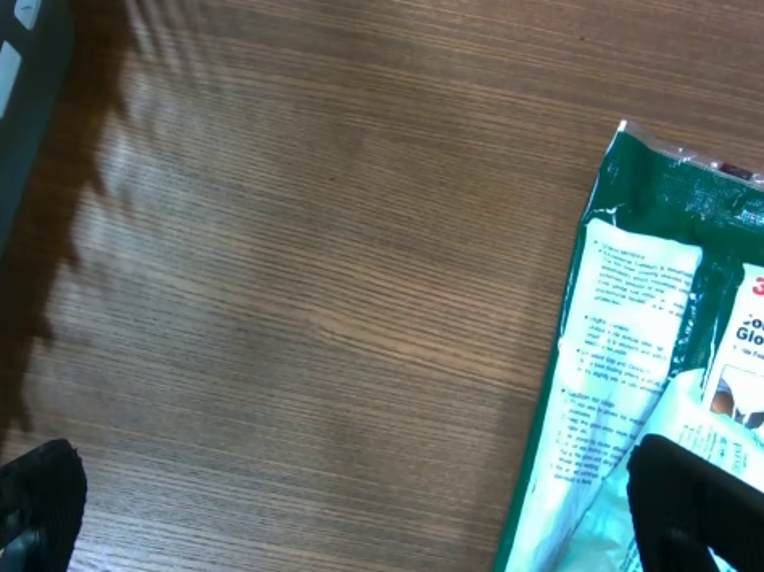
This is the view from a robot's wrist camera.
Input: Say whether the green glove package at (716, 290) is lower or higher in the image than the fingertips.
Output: higher
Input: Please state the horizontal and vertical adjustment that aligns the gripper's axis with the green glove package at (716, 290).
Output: right: 0.162 m and down: 0.033 m
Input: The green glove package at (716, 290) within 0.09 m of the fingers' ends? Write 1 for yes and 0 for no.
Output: 0
